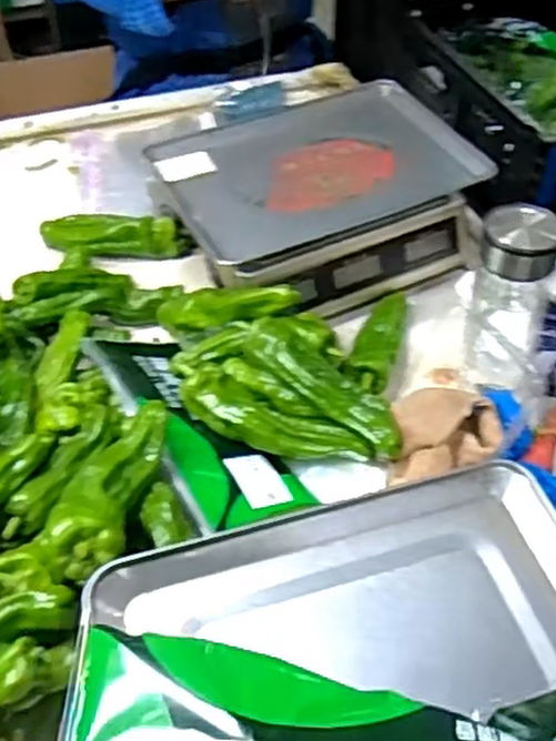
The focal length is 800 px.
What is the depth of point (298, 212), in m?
0.879
